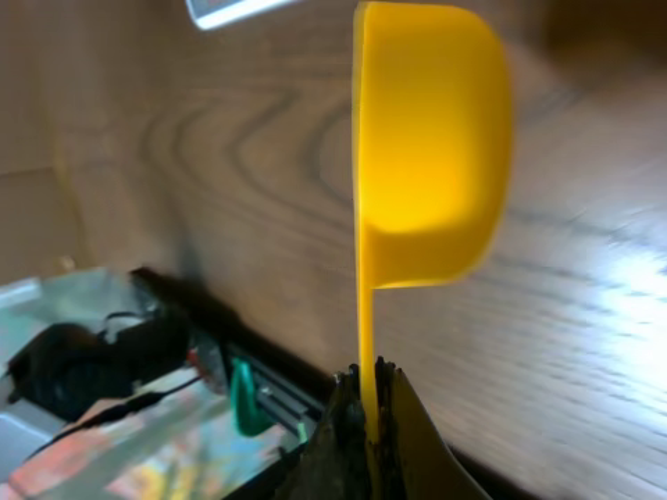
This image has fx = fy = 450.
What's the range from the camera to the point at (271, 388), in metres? 0.373 metres
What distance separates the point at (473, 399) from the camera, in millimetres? 228 millimetres
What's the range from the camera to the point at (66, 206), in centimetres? 91.1 centimetres
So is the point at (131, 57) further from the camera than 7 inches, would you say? yes
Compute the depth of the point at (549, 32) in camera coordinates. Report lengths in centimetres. 14.8 centimetres
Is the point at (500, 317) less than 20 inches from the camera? yes
